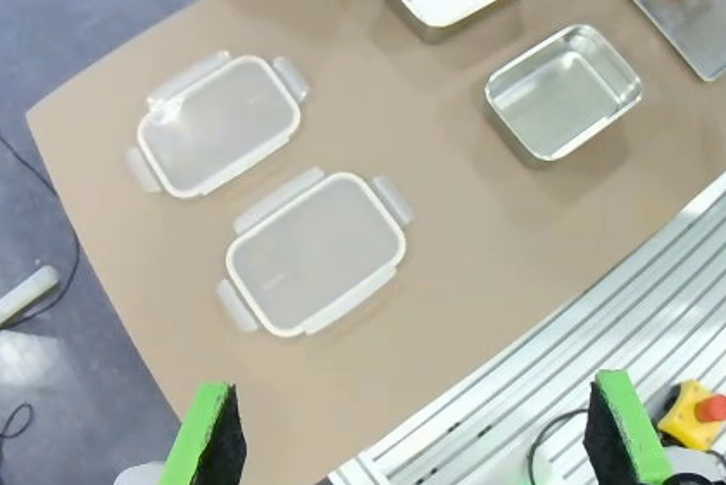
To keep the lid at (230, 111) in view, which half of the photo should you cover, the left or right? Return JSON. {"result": "right"}
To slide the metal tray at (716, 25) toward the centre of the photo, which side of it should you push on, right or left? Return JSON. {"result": "right"}
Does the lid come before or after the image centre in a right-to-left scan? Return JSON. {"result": "after"}
